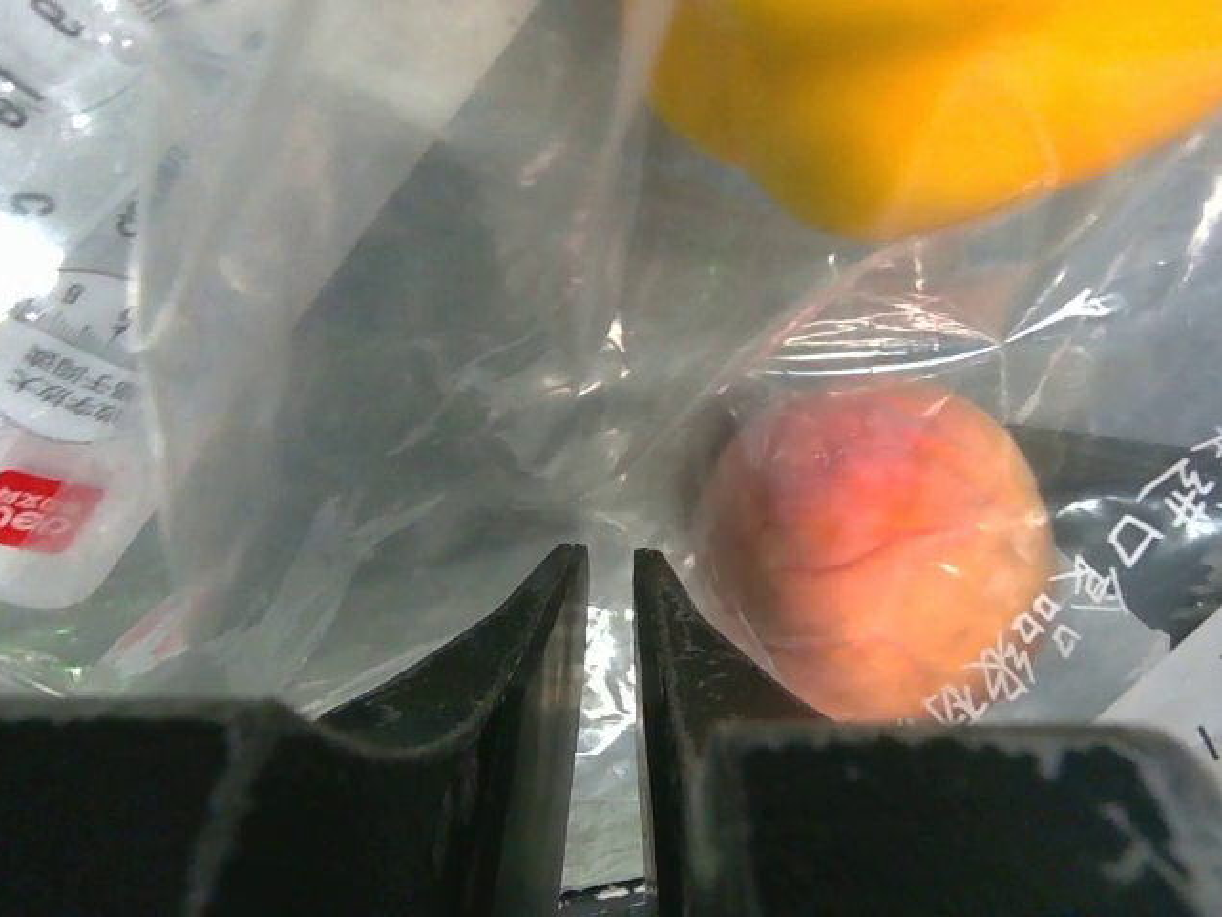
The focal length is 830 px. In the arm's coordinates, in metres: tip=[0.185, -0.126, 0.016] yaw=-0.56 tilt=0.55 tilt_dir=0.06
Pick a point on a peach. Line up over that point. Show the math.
Peach: pixel (877, 558)
Going straight down, the gripper lands at: (578, 518)
Offset right in the picture ≈ 0.043 m
Offset up in the picture ≈ 0.001 m
Picture right, in the arm's axes = (cos(yaw), sin(yaw)) = (cos(-0.56), sin(-0.56)) = (0.847, -0.531)
Picture up, in the arm's axes = (-sin(yaw), cos(yaw)) = (0.531, 0.847)
Move = offset right · picture right + offset up · picture up = 0.043 · (0.847, -0.531) + 0.001 · (0.531, 0.847) = (0.037, -0.022) m
Goal = tip + move = (0.185, -0.126) + (0.037, -0.022) = (0.222, -0.148) m
Length of the move = √(0.037² + (-0.022)²) = 0.043 m
Lined up to begin with (within 0.02 m)? 0.043 ≥ 0.02, so no
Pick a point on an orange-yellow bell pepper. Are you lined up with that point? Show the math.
Orange-yellow bell pepper: pixel (865, 75)
Going straight down, the gripper lands at: (578, 518)
Offset right in the picture ≈ 0.049 m
Offset up in the picture ≈ 0.077 m
Picture right, in the arm's axes = (cos(yaw), sin(yaw)) = (cos(-0.56), sin(-0.56)) = (0.847, -0.531)
Picture up, in the arm's axes = (-sin(yaw), cos(yaw)) = (0.531, 0.847)
Move = offset right · picture right + offset up · picture up = 0.049 · (0.847, -0.531) + 0.077 · (0.531, 0.847) = (0.082, 0.039) m
Goal = tip + move = (0.185, -0.126) + (0.082, 0.039) = (0.267, -0.087) m
Length of the move = √(0.082² + 0.039²) = 0.091 m
Lined up (within 0.02 m)? 0.091 ≥ 0.02, so no
